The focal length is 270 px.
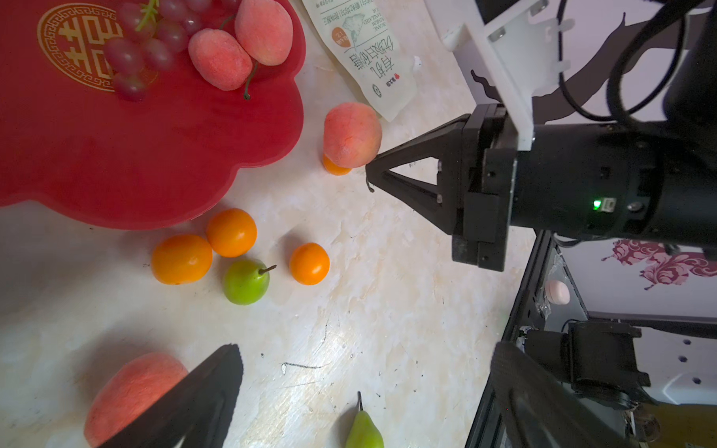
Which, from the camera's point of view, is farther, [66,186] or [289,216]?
[289,216]

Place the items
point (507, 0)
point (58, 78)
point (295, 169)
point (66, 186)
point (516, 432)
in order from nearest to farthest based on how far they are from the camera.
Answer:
point (516, 432), point (507, 0), point (66, 186), point (58, 78), point (295, 169)

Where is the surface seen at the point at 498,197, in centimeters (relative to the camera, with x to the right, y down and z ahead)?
(6.6, -1.2, 12.3)

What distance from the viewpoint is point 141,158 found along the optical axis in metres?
0.177

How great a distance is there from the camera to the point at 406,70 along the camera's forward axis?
362mm

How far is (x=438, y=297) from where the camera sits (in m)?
0.345

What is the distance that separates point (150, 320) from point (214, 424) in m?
0.125

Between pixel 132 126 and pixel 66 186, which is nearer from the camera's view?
pixel 66 186

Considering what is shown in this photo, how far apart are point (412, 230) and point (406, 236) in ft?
0.048

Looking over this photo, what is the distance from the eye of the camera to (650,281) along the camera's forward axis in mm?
548

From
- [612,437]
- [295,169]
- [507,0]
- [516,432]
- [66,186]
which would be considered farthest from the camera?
[295,169]

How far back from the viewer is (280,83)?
0.208m

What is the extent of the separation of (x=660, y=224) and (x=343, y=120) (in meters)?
0.168

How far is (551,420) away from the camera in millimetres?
68

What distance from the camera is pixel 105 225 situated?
0.130 metres

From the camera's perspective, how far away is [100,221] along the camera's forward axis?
0.129 metres

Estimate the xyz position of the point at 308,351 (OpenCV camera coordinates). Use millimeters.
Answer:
(-42, 101, 232)

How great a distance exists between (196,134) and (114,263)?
96 millimetres

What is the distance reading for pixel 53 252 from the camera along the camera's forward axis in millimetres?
155

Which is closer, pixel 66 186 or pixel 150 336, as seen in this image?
pixel 66 186

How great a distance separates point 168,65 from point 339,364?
0.253 m

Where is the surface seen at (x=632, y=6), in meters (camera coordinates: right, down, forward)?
(0.414, -0.306, 0.373)
